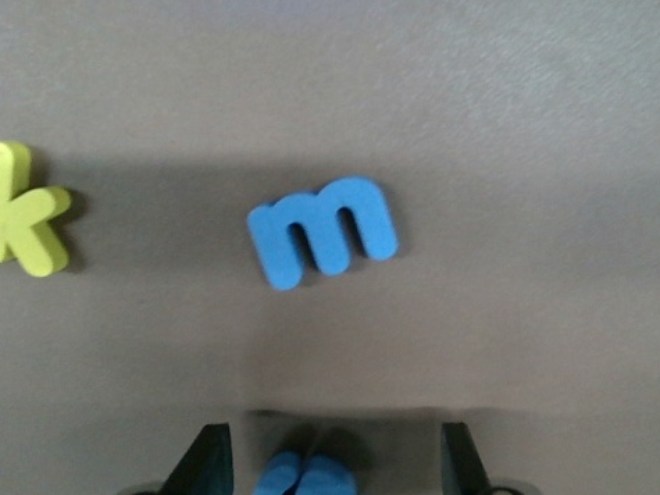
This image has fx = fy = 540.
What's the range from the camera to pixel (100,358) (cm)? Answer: Seen from the camera, pixel (100,358) lies at a depth of 16.5 cm.
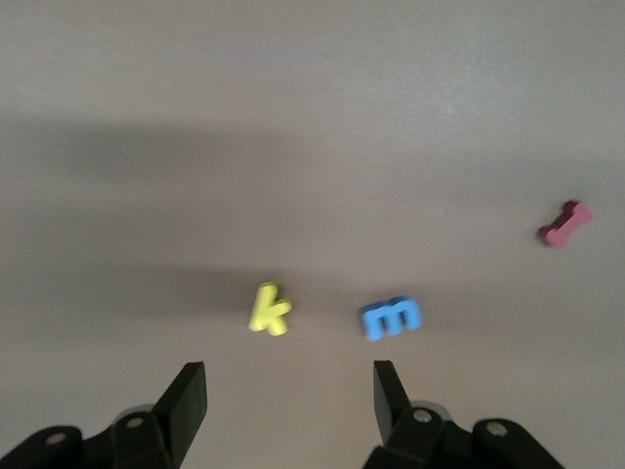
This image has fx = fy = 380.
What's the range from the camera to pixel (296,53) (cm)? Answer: Seen from the camera, pixel (296,53) lies at a depth of 21.6 cm.
